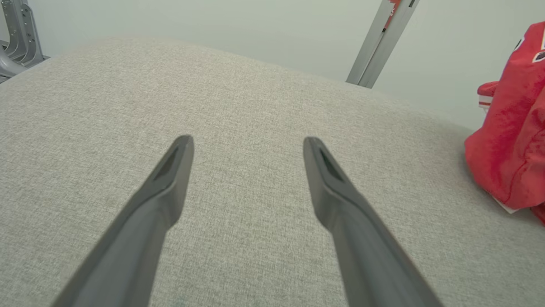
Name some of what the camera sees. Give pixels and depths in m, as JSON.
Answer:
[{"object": "garment", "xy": [537, 122], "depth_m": 0.252}]

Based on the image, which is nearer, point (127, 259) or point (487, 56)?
point (127, 259)

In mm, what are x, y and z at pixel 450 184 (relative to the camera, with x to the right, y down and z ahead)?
(177, 30, 295)

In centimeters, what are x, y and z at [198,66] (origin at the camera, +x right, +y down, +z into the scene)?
(-10.2, -12.1, 36.3)

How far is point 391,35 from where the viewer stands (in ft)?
2.238

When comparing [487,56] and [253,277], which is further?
[487,56]

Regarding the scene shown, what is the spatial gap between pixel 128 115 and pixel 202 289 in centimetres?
17.8

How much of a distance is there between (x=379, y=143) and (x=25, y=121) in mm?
360

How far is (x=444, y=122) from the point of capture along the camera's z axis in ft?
1.359

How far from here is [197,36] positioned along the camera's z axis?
0.712 m

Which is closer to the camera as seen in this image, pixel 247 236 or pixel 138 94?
pixel 247 236

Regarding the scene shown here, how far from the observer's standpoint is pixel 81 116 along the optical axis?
23.8 cm

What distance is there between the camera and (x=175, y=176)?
81 millimetres

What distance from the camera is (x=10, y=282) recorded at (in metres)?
0.140

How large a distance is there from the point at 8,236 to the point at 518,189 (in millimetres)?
406

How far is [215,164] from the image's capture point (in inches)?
9.23

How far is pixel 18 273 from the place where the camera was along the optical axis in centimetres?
14.4

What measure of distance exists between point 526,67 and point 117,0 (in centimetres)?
84.2
